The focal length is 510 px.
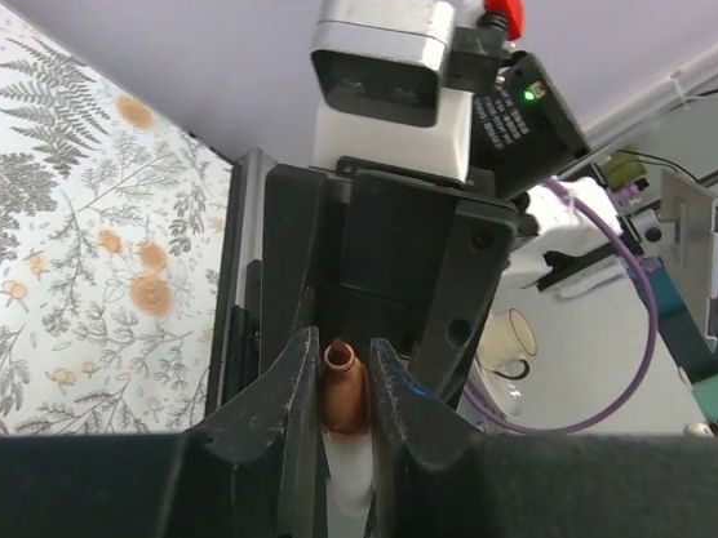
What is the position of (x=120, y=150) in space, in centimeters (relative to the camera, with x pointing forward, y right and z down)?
(48.3, -22.9, -11.4)

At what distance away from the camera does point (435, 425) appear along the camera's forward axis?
3.17 inches

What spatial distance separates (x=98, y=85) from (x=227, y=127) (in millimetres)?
161

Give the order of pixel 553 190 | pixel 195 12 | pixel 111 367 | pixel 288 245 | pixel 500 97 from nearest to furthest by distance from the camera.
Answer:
pixel 288 245, pixel 500 97, pixel 111 367, pixel 553 190, pixel 195 12

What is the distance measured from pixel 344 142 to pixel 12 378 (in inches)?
10.57

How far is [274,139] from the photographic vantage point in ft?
2.173

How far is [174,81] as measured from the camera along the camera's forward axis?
1.881ft

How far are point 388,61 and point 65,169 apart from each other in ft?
1.226

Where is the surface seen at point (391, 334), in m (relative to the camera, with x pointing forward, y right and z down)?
(0.206, 0.013, 0.027)

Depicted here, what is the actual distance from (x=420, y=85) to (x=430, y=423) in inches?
4.47

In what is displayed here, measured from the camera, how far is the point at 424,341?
0.583ft

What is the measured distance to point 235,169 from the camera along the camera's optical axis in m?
0.624

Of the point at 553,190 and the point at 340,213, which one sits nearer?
the point at 340,213

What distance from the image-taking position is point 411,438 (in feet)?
0.240

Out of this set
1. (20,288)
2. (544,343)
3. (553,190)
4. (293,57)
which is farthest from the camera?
(544,343)

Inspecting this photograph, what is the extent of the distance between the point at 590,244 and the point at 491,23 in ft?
1.196

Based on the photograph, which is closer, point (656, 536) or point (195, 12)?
point (656, 536)

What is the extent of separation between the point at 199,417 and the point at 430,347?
0.953 feet

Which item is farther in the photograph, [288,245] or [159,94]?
[159,94]

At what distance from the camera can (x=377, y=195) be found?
185 mm

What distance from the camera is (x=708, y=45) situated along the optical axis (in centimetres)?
61.0

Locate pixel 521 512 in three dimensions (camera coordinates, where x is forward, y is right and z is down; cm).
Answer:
(3.1, 1.0, 1.5)

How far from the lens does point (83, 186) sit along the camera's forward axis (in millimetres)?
427
